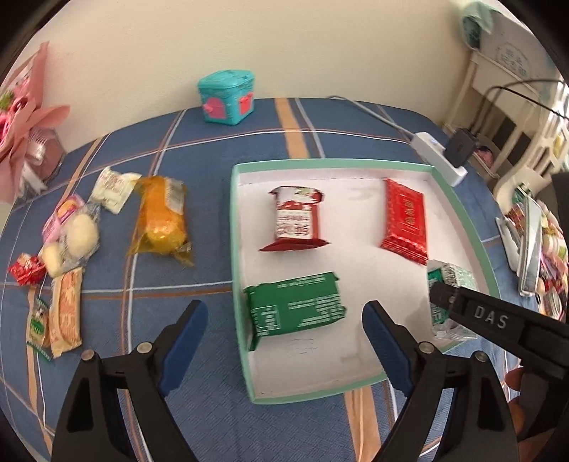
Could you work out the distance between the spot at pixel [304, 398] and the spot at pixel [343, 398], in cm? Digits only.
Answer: 5.0
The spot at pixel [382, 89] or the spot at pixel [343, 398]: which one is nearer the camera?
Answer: spot at pixel [343, 398]
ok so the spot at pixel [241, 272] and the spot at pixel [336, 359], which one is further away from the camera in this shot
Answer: spot at pixel [241, 272]
